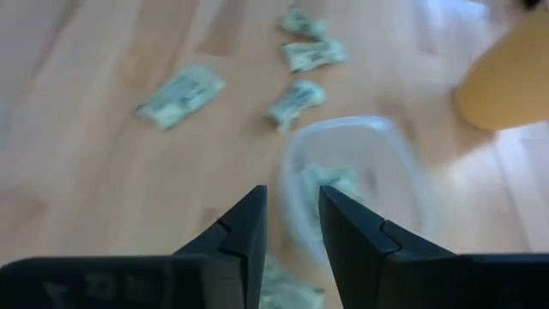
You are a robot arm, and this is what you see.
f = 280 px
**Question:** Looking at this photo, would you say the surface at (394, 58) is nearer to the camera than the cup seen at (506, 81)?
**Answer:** no

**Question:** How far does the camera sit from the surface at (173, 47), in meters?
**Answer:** About 0.231 m from the camera.

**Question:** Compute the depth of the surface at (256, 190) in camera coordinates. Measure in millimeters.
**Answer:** Its depth is about 100 mm.

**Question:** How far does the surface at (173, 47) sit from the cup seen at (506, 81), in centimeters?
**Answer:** It comes to 28.0 cm.

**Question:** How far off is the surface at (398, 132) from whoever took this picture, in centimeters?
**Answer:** 25.3 cm, roughly.

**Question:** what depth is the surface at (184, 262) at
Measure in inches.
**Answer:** The camera is 1.4 in from the surface at (184, 262).

